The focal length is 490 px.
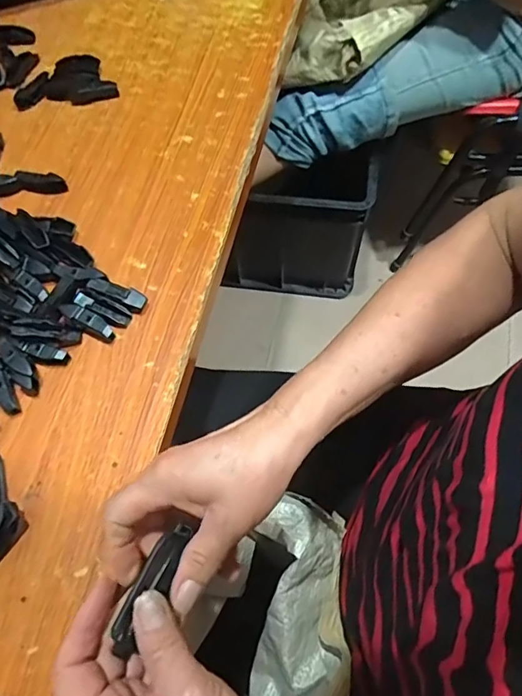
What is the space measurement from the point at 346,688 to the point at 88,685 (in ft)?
0.777

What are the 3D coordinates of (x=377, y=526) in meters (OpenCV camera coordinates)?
(0.095, 0.146, 0.398)

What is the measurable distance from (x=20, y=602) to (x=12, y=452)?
0.107 meters

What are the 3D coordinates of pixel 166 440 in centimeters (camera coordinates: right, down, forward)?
(-7.4, 7.2, 38.1)

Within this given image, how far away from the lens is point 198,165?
0.494 meters

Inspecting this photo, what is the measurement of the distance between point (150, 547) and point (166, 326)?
18.0 cm

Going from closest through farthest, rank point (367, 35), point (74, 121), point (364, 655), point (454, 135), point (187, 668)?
1. point (187, 668)
2. point (364, 655)
3. point (74, 121)
4. point (367, 35)
5. point (454, 135)

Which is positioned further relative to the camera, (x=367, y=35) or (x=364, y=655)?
(x=367, y=35)

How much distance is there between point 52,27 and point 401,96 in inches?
19.00

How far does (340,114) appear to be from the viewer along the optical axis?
0.747m

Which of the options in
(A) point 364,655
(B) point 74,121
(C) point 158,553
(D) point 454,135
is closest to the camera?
(C) point 158,553

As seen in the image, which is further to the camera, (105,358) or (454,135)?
(454,135)

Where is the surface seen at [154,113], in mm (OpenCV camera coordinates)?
(-115, -253, 524)

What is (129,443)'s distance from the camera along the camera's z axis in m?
0.379

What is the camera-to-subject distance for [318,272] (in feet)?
3.496

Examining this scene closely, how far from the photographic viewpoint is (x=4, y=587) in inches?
13.30

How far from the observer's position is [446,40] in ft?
2.275

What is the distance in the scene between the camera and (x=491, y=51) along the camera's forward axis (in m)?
0.691

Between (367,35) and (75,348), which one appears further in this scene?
(367,35)

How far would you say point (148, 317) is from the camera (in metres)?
0.422

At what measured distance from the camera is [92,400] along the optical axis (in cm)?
39.4

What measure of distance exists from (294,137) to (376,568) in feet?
2.076

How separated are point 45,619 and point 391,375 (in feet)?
0.933
